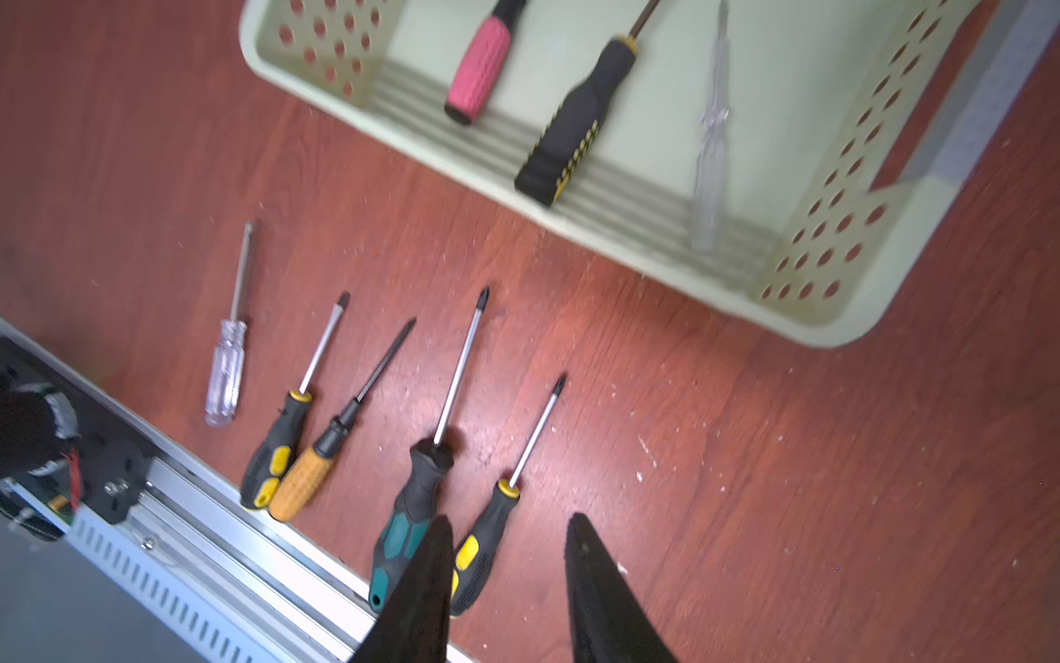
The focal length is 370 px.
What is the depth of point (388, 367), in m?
0.255
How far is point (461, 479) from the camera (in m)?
0.248
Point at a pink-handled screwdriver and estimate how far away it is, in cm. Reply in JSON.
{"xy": [487, 51], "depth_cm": 21.3}
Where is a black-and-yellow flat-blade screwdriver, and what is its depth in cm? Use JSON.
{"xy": [561, 148], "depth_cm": 20.1}
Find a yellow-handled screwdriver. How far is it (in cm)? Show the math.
Pixel: (303, 479)
Endpoints: (275, 519), (415, 321)
Apparent size = sqrt((415 - 275)^2 + (519 - 321)^2) = 242 px
True size: about 15.9 cm
Distance = focal length * true size / apparent size = 370 * 15.9 / 242 = 24.3 cm
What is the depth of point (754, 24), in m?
0.201
